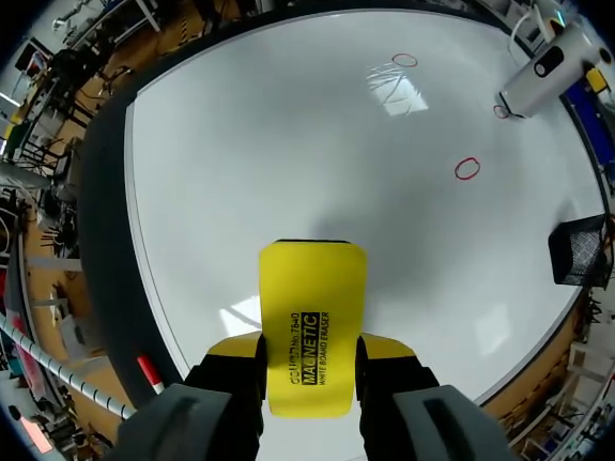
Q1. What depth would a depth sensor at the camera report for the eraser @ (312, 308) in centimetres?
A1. 9.5

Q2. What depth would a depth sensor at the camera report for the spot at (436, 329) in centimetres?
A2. 16.8

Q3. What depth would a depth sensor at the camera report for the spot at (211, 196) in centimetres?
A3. 19.7

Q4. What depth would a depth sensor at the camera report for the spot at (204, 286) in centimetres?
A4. 18.6

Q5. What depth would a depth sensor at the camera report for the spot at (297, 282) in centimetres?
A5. 9.5

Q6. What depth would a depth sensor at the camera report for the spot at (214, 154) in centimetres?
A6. 20.3

